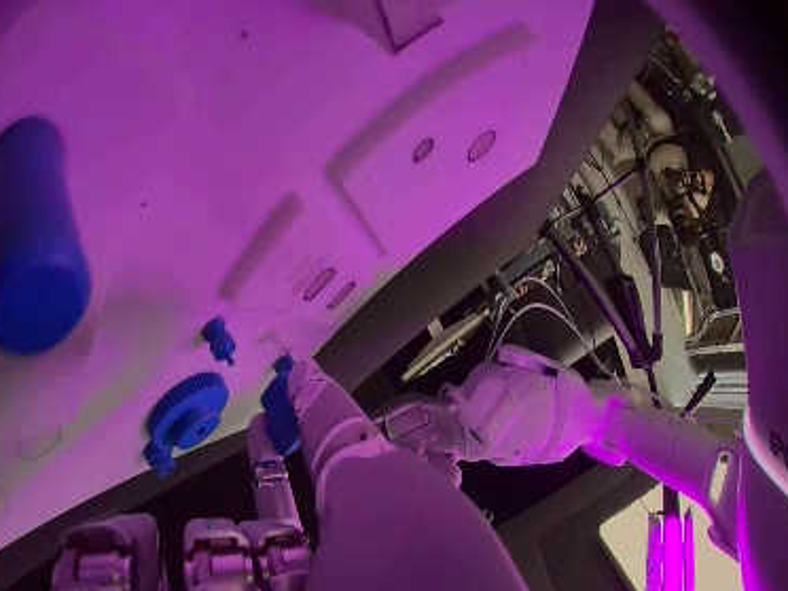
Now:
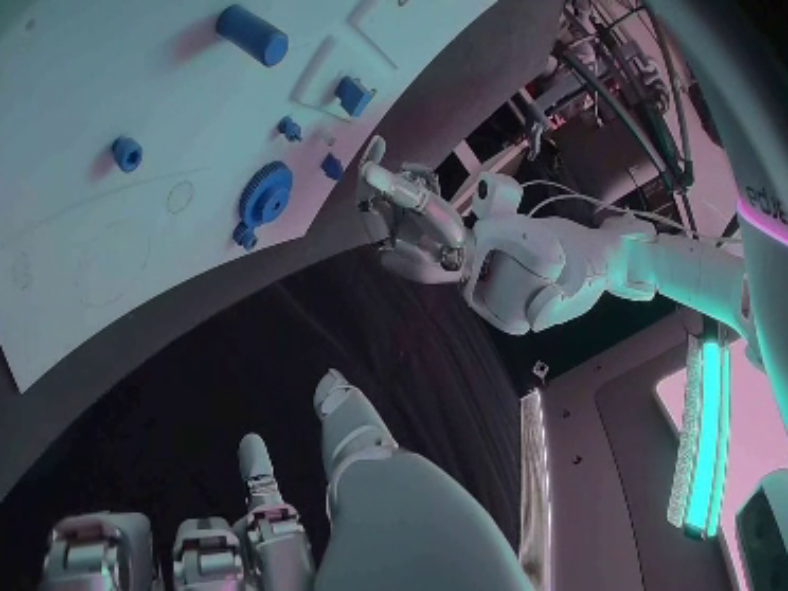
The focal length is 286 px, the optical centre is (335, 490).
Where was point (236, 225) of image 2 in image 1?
[143, 445]
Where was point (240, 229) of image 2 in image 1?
[149, 451]
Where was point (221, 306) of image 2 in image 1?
[141, 499]
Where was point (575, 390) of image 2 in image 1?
[519, 538]
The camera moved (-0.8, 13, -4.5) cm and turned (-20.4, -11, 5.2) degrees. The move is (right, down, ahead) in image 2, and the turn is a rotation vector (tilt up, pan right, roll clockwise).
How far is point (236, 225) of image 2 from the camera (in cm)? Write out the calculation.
In image 1: (143, 445)
Lens distortion: too large to triangulate
Estimated depth ≈ 23.0 cm
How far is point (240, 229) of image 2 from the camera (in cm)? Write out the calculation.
In image 1: (149, 451)
Lens distortion: too large to triangulate
Estimated depth ≈ 23.2 cm
